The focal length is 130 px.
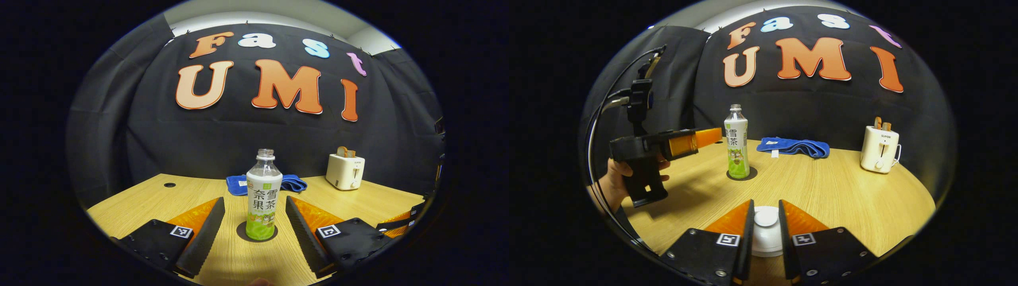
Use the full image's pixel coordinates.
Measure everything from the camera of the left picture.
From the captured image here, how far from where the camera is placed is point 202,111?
49.3cm

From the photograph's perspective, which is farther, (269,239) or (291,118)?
(291,118)

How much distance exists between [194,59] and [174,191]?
0.776 m

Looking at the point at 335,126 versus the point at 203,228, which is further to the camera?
the point at 335,126

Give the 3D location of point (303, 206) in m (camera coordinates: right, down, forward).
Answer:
(0.053, 0.076, 0.116)

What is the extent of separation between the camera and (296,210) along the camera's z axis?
108 millimetres

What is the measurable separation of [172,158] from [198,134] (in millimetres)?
194

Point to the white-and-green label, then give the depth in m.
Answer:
(263, 199), 0.168 m

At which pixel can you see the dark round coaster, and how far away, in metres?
(242,232), 0.216 metres

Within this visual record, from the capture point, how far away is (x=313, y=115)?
1.736 ft

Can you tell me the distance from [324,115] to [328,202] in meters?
0.445

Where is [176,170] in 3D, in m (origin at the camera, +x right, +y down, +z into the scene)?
(-0.377, 0.138, 0.531)

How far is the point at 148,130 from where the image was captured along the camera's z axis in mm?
476

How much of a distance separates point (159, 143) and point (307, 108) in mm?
726

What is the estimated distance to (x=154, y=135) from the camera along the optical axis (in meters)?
0.484

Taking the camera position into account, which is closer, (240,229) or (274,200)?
(274,200)

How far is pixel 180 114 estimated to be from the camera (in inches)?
19.26

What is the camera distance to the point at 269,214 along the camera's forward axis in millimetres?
174

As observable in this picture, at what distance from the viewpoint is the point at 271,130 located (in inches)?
20.76
